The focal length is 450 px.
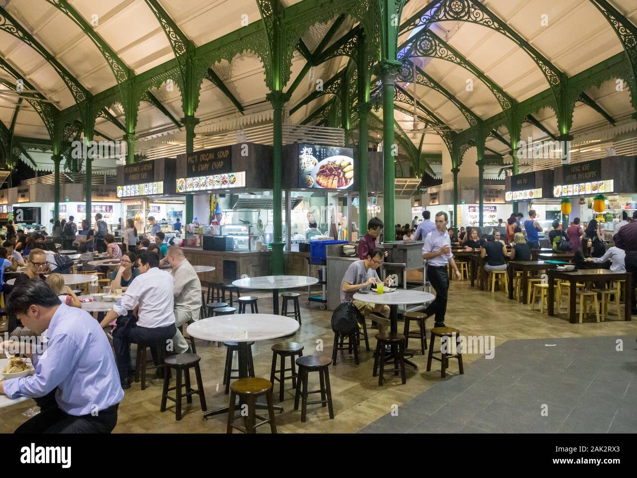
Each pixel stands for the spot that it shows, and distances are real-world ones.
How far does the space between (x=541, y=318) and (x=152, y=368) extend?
20.9ft

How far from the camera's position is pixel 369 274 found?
18.7 ft

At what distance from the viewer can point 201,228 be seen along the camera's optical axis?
12771mm

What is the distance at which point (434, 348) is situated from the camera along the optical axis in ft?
20.3

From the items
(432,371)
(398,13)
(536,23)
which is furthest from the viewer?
(536,23)

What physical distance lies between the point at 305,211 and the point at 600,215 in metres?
9.50

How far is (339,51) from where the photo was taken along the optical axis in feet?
38.6

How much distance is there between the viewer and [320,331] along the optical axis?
6933mm

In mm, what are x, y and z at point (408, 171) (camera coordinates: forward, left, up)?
(25684, -5136, 3864)

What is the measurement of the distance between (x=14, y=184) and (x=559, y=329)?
26.6 metres

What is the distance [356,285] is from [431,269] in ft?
5.29

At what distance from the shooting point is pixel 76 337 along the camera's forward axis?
92.3 inches

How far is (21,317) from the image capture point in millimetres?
2381

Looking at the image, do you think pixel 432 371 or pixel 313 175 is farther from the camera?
pixel 313 175

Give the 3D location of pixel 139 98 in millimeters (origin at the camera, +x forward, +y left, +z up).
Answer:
(14828, 5899, 4609)

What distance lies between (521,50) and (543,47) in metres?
0.67

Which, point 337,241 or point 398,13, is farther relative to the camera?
point 337,241

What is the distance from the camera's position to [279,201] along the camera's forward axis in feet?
35.5

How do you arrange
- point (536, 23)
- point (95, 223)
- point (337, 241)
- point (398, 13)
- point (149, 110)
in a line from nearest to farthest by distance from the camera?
point (398, 13) → point (337, 241) → point (536, 23) → point (149, 110) → point (95, 223)

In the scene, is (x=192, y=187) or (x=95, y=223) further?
(x=95, y=223)

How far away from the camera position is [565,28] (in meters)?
11.9

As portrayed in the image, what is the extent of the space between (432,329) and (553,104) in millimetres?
12401
